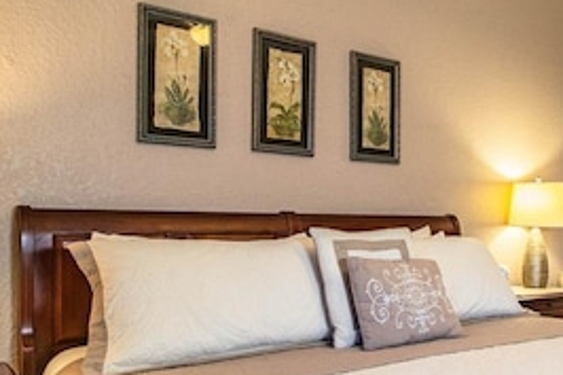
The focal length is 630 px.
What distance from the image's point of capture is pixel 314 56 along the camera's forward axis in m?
3.04

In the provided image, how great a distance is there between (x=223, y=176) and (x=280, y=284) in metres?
0.82

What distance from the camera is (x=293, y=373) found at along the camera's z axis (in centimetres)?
171

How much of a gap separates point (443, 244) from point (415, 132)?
0.89 m

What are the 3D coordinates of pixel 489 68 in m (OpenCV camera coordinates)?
(1.24, -0.71, 3.64)

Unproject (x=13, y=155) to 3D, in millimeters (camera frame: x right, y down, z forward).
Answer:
(-888, -97, 2492)

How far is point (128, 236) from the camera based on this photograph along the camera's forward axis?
242 cm

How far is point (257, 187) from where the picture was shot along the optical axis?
289 cm

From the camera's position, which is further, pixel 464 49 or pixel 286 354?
pixel 464 49

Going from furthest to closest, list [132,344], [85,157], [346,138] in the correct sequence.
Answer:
1. [346,138]
2. [85,157]
3. [132,344]

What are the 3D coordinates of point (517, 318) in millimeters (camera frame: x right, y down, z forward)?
(1002, 561, 2518)

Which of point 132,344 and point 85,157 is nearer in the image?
point 132,344

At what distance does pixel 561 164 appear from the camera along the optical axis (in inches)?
156

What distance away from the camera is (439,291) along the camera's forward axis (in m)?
2.19

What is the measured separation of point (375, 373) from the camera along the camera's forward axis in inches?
65.0

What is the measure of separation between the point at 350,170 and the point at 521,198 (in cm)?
113

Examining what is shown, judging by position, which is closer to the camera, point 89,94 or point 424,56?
point 89,94

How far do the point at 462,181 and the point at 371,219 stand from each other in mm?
771

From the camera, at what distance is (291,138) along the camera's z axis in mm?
2976

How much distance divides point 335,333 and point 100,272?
2.43 ft

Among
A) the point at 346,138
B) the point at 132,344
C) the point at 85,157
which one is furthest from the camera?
the point at 346,138

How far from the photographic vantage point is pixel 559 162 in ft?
13.0

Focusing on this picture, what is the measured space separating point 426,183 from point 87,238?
1729 mm
